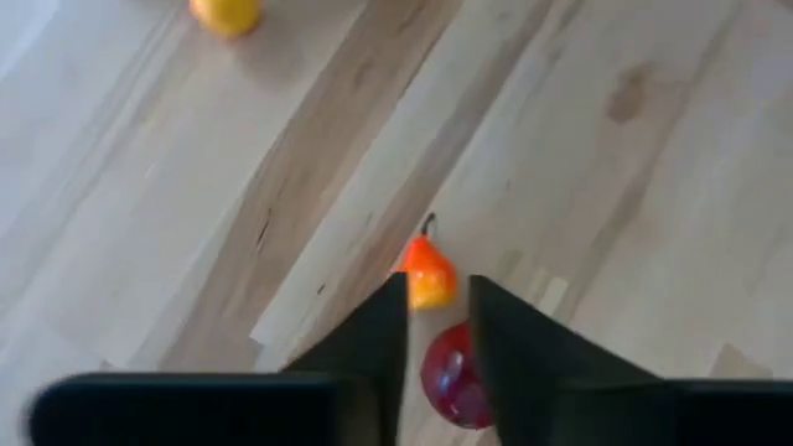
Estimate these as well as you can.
- how far ahead along the gripper direction is the orange pear-shaped fruit located at (428, 275)
A rough figure will do. Tell me briefly.
- The orange pear-shaped fruit located at (428, 275): 7 cm.
- In the camera on the hand, the dark red fruit located at (449, 372) is how much up or down from the gripper center line? A rough figure will do. Tell me briefly.
- Estimate: 6 cm down.
- Tell me the sideways offset of the dark red fruit located at (449, 372) relative to the end effector. A rough figure will do. Tell me briefly.
- Looks like 1 cm right.
- Is the dark red fruit located at (449, 372) beyond where the jaws end up after a 6 cm advance along their pointing direction? True or false?
- false
